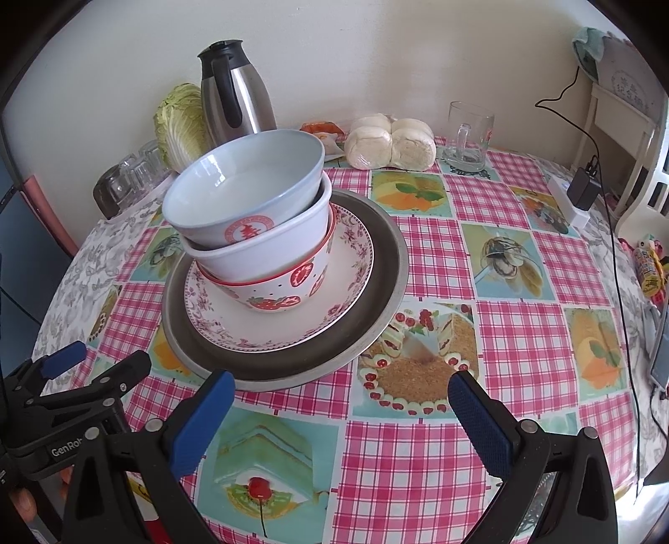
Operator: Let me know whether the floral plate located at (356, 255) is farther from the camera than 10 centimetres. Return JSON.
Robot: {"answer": true}
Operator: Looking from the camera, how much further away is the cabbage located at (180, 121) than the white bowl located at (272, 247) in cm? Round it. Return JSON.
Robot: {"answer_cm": 20}
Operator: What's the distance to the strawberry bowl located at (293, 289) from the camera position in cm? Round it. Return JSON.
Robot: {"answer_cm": 18}
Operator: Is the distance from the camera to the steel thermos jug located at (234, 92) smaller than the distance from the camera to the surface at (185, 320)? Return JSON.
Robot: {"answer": false}
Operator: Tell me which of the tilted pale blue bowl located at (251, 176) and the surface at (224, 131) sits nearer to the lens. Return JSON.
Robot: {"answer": "tilted pale blue bowl located at (251, 176)"}
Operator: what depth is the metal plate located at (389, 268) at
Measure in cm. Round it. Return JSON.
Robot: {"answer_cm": 21}
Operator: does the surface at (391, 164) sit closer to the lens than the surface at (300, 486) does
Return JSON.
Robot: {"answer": false}
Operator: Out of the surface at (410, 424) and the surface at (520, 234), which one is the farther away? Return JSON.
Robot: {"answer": "surface at (520, 234)"}
